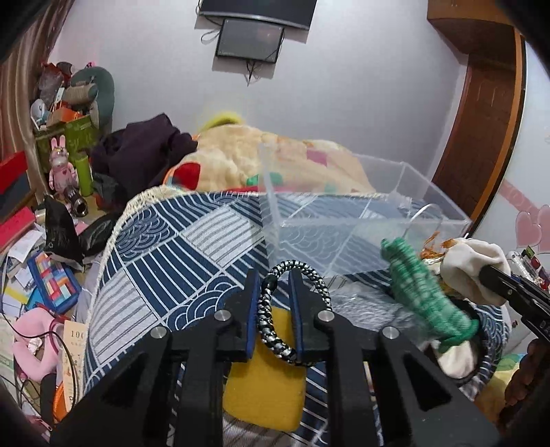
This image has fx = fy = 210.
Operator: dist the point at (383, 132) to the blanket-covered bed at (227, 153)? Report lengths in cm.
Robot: Around 154.7 cm, point to point.
